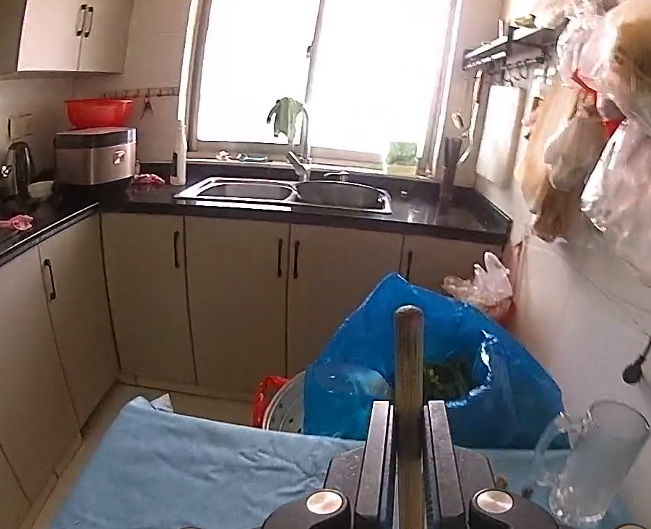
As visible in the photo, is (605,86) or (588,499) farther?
(605,86)

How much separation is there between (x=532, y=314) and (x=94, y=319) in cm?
147.5

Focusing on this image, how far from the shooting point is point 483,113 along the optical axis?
5.207 ft

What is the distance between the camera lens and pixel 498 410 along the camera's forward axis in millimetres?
611

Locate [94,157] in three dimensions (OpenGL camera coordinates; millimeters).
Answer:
(-807, 371, -1353)

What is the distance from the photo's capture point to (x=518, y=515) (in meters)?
0.066

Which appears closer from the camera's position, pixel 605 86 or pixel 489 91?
pixel 605 86

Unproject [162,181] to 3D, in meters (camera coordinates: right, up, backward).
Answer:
(-0.670, 0.338, -1.702)

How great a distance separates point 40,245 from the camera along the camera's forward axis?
3.704 feet

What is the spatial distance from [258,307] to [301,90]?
99.8 cm

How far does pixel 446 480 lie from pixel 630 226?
643 millimetres

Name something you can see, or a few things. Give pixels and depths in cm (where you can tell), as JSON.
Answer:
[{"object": "glass mug", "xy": [597, 467]}, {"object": "blue tablecloth", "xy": [182, 467], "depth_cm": 49.0}, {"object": "blue plastic bag", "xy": [472, 381]}, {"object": "wooden chopstick", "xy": [409, 467], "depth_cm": 11.0}]

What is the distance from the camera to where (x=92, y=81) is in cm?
180.3

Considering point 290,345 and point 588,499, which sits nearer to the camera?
point 588,499

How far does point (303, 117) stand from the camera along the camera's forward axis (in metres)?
1.681

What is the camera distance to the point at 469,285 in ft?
4.074

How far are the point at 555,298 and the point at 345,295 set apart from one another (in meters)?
0.708

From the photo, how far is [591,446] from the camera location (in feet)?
1.275
